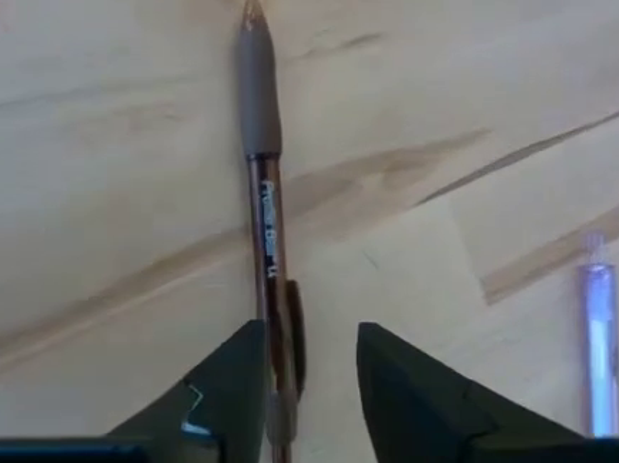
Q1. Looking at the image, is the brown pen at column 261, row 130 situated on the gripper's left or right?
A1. Left, as far as I can tell.

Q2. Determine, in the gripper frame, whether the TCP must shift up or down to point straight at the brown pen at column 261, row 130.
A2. Move up.

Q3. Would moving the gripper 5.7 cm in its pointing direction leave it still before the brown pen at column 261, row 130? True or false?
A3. false

